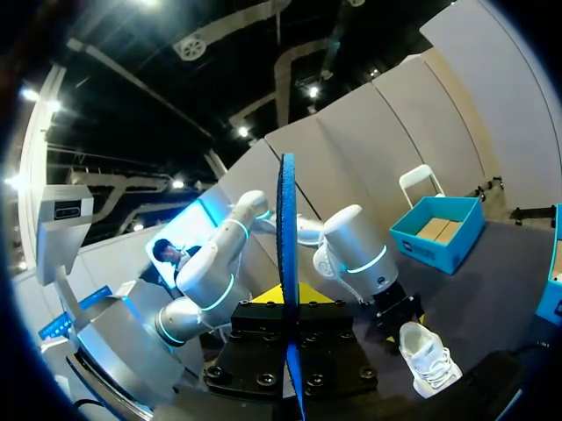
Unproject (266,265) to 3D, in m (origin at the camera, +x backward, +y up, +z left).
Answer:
(-2.173, -0.600, 0.320)

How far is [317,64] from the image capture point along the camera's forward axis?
371.2 cm

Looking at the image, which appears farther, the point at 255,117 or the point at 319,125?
the point at 255,117

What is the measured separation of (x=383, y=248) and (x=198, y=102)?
4312mm

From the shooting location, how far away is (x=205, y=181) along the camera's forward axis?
191.39 inches

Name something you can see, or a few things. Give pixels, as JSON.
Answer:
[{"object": "sneaker", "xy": [430, 354]}, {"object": "insole", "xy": [286, 228]}]

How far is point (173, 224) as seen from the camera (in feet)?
5.963

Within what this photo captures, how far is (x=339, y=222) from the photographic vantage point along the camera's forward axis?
1.126 ft

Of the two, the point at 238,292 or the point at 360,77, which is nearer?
the point at 238,292

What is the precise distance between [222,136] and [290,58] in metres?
2.867

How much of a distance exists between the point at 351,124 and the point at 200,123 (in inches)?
143.39

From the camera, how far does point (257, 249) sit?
7.012 ft

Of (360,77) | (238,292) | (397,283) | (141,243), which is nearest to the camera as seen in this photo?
(397,283)

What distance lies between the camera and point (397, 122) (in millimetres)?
1653

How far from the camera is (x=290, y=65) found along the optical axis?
3.435 meters

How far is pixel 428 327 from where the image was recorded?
0.369 m

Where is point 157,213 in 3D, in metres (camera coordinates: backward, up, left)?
(-4.278, 0.066, 3.881)

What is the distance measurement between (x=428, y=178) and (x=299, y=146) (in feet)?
5.131
